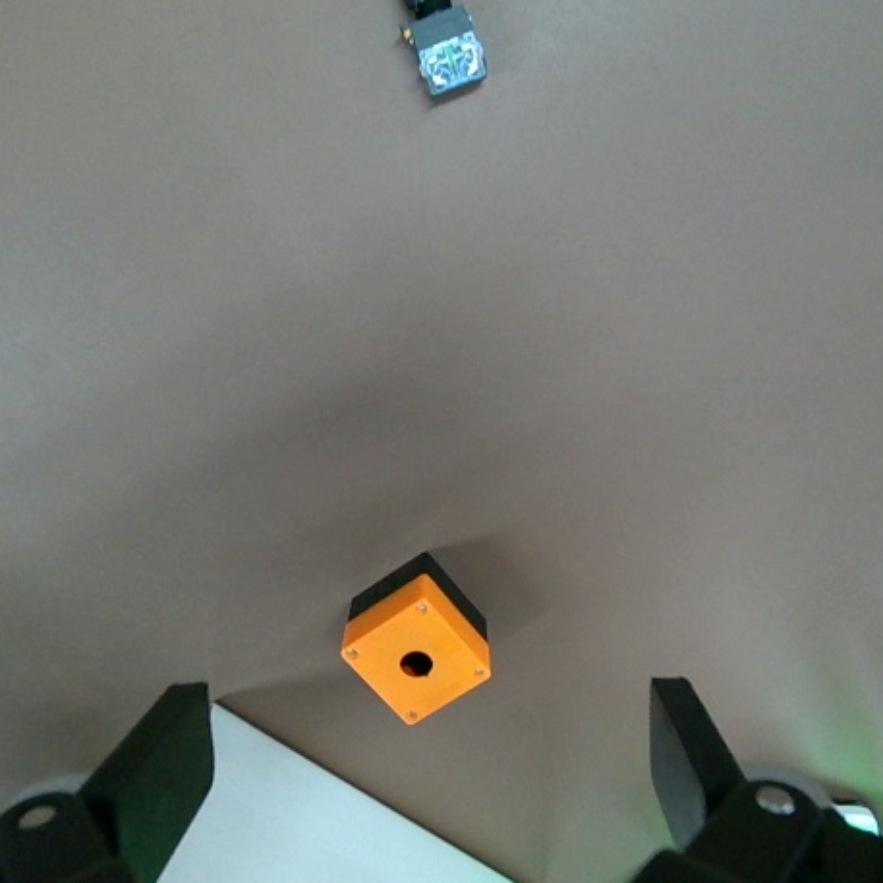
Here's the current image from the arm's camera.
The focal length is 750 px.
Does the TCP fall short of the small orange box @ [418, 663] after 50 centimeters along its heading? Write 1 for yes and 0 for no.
0
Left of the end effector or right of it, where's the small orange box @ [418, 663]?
left
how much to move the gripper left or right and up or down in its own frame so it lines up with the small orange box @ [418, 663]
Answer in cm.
2.8 left and 14.6 down
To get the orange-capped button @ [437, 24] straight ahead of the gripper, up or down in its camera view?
up
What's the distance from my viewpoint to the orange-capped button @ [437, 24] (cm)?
40.2
